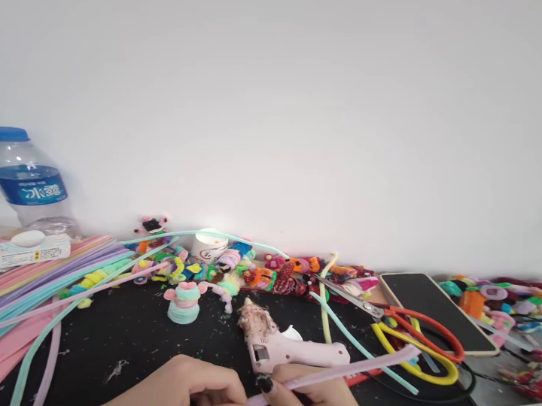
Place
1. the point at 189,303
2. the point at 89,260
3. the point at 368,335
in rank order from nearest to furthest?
the point at 189,303
the point at 89,260
the point at 368,335

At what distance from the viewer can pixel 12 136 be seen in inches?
8.97

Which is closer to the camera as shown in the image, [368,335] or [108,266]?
[108,266]

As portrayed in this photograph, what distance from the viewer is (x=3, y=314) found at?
0.636 ft

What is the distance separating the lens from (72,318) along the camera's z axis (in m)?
0.227

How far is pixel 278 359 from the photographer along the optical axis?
0.234 metres

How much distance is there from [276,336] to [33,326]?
0.274 meters

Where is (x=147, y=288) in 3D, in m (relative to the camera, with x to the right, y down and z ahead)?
(-0.174, 0.160, 0.292)

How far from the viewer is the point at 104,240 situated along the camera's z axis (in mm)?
323

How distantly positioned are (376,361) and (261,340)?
5.49 inches

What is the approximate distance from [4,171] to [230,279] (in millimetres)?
323

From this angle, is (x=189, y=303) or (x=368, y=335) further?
(x=368, y=335)

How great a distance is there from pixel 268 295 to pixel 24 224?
378mm

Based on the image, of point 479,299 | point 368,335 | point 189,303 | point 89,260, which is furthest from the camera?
point 479,299

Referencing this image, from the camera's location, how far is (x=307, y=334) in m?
0.297

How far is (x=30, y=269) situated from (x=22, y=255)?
0.118ft

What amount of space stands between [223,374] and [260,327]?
95mm

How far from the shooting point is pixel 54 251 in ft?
0.874

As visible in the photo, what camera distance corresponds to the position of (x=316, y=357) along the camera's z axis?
24.7cm

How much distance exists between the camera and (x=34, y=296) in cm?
21.8

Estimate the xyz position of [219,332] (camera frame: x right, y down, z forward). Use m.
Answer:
(-0.064, 0.215, 0.261)

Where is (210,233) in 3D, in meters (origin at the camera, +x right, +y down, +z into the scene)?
(-0.094, 0.064, 0.348)
